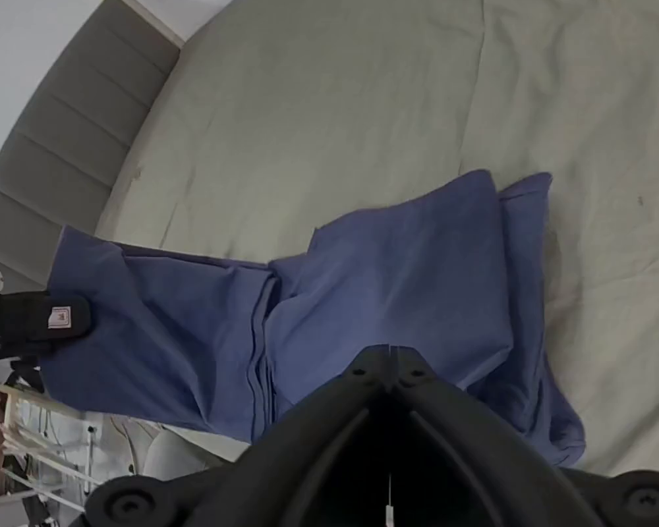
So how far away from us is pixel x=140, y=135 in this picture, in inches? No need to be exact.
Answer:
39
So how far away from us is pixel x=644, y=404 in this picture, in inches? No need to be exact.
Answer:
6
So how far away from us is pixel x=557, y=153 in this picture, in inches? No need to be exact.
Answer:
9
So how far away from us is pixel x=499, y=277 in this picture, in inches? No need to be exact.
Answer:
8
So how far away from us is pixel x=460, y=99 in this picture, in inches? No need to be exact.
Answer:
11
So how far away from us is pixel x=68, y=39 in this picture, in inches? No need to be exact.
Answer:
47
